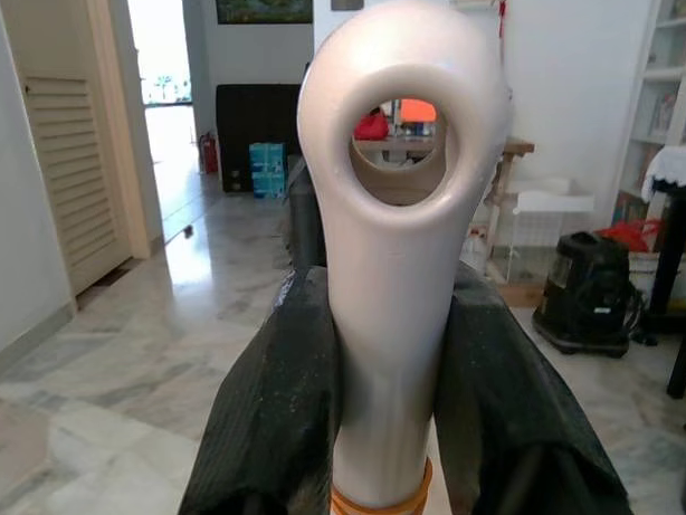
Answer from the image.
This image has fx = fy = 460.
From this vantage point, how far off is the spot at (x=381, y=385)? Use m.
Looks like 0.077 m.
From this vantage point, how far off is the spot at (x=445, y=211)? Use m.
Looks like 0.063 m.
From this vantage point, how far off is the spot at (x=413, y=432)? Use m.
Looks like 0.086 m.
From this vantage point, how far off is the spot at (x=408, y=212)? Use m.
Looks like 0.063 m.
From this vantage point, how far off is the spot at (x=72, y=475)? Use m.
Looks like 1.083 m.
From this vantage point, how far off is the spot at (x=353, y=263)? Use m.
Looks like 0.067 m.
